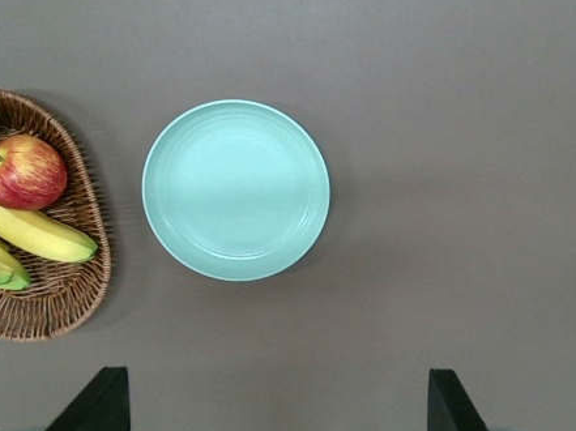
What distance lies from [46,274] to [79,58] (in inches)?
9.66

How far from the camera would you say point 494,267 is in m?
0.579

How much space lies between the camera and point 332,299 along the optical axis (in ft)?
1.955

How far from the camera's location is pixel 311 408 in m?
0.635

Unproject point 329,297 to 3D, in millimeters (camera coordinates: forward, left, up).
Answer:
(595, -49, -94)

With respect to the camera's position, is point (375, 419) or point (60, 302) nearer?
point (60, 302)

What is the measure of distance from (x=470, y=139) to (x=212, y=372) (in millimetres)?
408

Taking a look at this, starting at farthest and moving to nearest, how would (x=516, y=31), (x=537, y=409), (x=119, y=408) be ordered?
(x=537, y=409)
(x=516, y=31)
(x=119, y=408)

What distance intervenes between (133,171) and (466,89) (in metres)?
0.372

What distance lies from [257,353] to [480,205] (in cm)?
31.2

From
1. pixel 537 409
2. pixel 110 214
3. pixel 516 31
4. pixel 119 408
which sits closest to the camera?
pixel 119 408

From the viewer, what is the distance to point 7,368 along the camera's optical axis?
632 millimetres

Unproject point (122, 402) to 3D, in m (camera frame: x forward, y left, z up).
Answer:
(0.152, 0.048, -0.054)

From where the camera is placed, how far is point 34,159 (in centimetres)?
49.2

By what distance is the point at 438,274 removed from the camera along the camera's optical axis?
0.583 metres

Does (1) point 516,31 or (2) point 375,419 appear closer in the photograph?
(1) point 516,31

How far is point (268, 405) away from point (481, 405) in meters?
0.264

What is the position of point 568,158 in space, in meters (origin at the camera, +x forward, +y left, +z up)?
(0.543, -0.312, 0.063)

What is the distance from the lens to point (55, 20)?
0.520 m

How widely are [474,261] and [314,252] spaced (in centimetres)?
18.6

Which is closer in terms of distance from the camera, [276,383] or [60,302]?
[60,302]

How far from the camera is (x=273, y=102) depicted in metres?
0.537

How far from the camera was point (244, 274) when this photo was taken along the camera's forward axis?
571mm
